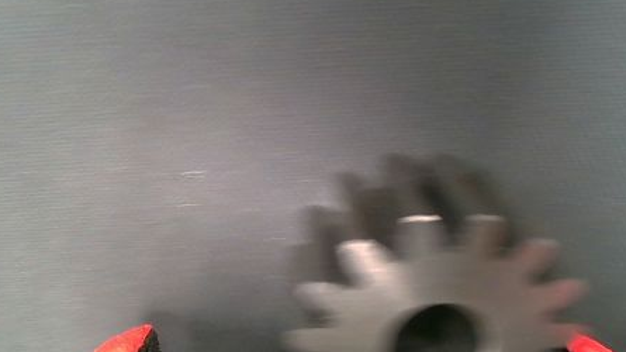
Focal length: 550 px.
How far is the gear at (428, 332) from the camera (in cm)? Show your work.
True size: about 4.1 cm
Opposite edges: (293, 329), (573, 336)
Apparent size = sqrt((573 - 293)^2 + (336 - 329)^2) = 280 px
Distance = focal length * true size / apparent size = 550 * 4.1 / 280 = 8.1 cm
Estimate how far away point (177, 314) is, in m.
0.103
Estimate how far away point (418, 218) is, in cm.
7.3
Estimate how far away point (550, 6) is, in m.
0.082
